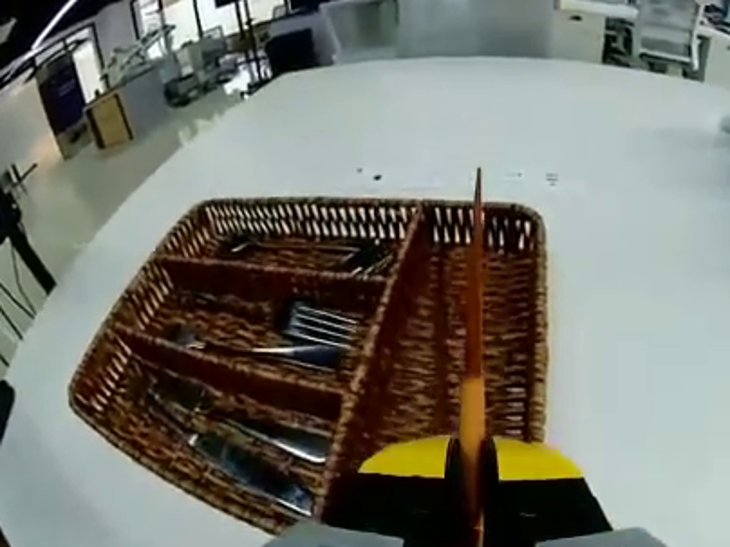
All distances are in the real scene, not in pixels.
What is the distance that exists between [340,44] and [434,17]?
937 mm

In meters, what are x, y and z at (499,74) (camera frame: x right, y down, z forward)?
(0.258, -0.417, 0.679)

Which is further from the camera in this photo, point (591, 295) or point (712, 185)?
point (712, 185)

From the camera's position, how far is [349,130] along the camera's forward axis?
567mm

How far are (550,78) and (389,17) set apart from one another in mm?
1164

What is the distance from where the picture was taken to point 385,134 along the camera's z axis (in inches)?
21.05

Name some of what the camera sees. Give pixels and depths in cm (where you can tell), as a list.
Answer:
- wicker cutlery basket (129, 334)
- thin orange-looking utensil (474, 316)
- white table (698, 316): 22.4 cm

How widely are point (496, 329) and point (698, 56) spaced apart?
278.8 centimetres

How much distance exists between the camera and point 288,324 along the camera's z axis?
11.63 inches

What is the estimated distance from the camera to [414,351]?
0.256 metres

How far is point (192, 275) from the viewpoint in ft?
1.115

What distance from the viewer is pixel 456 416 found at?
21.7 centimetres

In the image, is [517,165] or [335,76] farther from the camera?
[335,76]

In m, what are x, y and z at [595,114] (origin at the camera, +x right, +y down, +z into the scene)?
(0.366, -0.270, 0.506)

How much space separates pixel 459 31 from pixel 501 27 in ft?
0.403

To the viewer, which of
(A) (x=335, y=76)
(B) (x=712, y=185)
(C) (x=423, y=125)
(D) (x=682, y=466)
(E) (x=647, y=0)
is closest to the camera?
(D) (x=682, y=466)

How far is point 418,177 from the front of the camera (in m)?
0.432

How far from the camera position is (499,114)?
0.537 m
